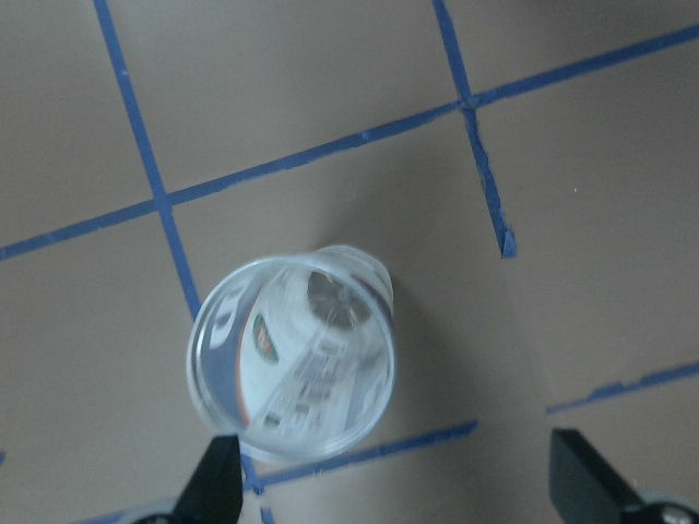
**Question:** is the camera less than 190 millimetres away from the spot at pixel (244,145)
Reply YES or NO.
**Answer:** NO

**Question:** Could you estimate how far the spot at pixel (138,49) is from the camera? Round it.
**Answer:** 39 centimetres

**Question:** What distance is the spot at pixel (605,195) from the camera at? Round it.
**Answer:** 37 centimetres

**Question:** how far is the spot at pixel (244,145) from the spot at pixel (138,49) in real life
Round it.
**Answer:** 11 centimetres

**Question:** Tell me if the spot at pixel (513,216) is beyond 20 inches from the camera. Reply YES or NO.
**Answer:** NO

